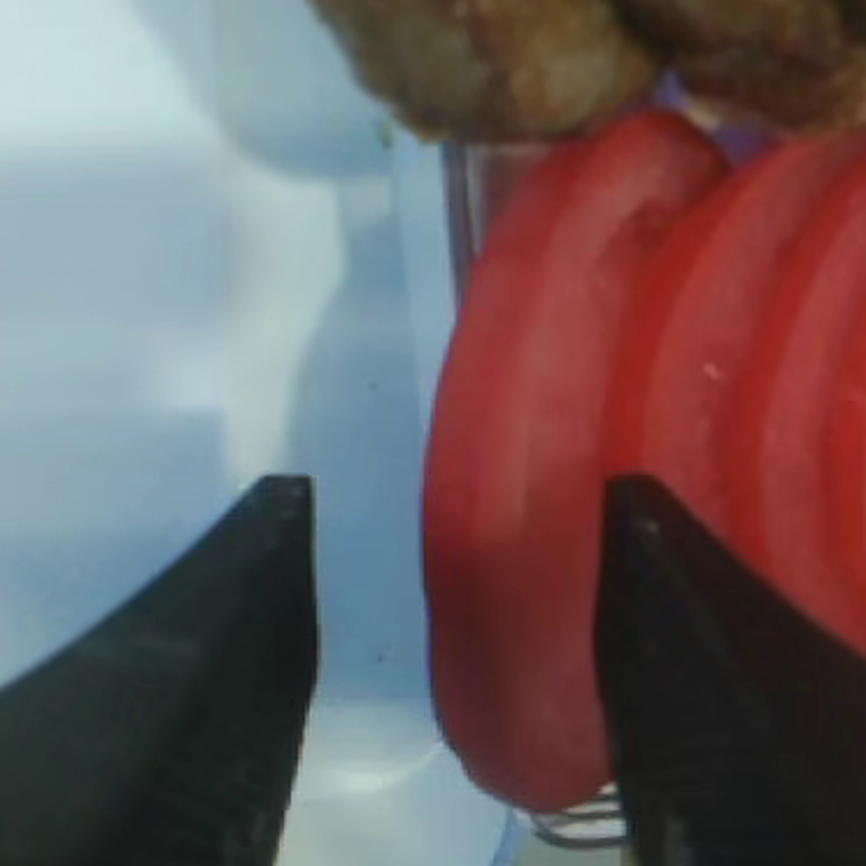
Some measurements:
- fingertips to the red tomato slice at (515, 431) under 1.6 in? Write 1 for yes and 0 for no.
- 1
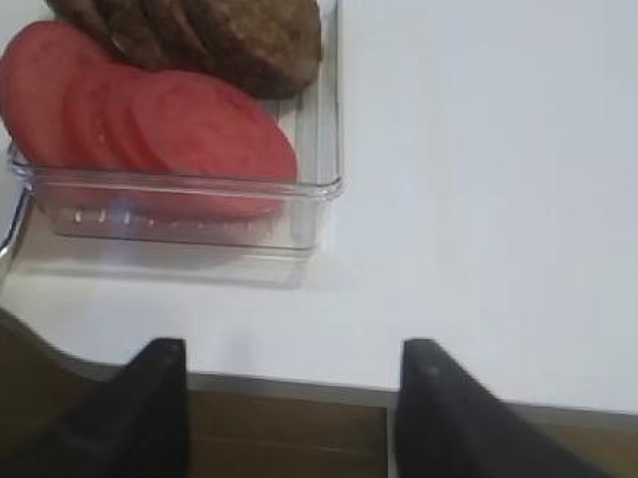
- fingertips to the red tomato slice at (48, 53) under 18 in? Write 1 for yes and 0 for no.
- 1
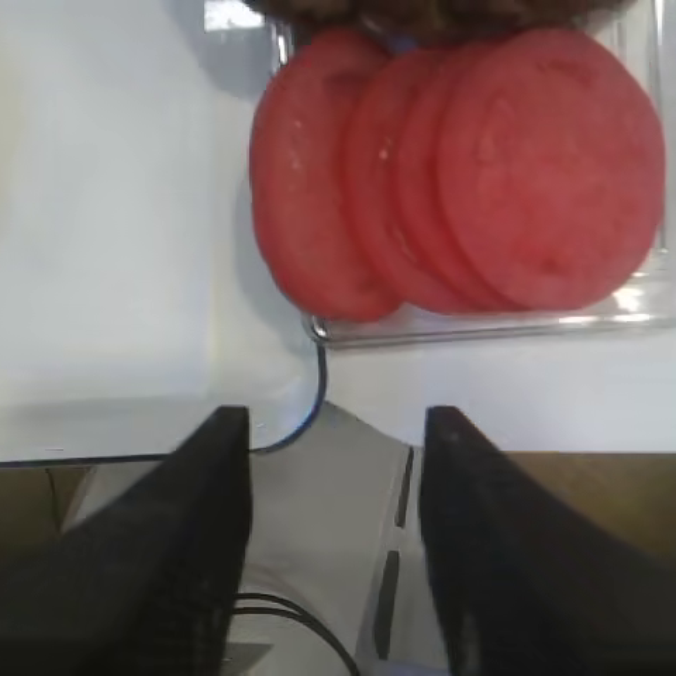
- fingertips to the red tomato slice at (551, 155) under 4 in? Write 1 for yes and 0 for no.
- 0
